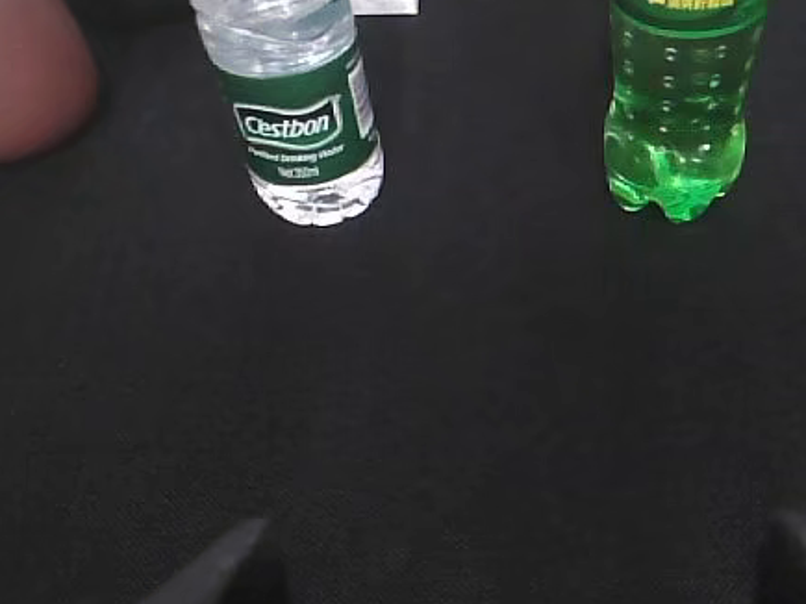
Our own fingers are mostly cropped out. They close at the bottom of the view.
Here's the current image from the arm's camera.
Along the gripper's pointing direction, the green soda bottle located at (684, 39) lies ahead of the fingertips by 9.6 inches.
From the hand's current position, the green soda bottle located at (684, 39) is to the right.
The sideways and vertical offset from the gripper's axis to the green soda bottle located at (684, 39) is 2.4 inches right and 2.1 inches up.
